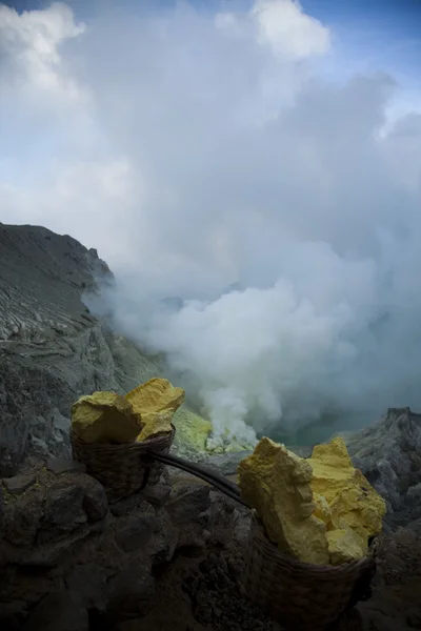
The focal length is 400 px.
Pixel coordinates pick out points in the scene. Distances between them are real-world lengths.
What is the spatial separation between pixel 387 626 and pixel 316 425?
15.7 metres

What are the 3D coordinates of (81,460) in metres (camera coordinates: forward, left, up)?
(2.40, 0.77, -0.86)

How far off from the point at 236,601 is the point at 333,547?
60 cm

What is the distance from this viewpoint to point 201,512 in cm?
263

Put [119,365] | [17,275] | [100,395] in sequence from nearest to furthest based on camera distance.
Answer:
[100,395] → [17,275] → [119,365]

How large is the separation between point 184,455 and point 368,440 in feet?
15.7

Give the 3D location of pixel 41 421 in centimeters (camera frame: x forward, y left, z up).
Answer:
(645, 270, -169)

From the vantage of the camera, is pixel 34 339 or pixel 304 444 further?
pixel 304 444

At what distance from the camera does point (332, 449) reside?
99.4 inches

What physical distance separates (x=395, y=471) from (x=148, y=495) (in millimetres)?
7324

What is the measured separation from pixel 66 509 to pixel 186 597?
2.46 feet

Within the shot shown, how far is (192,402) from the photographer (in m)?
17.2

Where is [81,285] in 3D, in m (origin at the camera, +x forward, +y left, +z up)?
(15.01, 4.80, 1.12)

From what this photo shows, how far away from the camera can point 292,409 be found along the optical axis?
18.8 meters

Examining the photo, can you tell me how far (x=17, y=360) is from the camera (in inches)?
281

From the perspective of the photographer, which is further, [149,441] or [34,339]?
[34,339]

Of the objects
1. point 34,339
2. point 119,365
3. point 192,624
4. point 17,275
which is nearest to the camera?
point 192,624

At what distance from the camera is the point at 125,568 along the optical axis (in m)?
2.00

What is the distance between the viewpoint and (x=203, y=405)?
1709cm

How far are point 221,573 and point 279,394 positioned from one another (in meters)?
17.8

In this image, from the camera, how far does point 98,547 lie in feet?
6.81

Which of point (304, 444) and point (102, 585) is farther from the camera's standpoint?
point (304, 444)

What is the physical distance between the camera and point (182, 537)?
2.38m
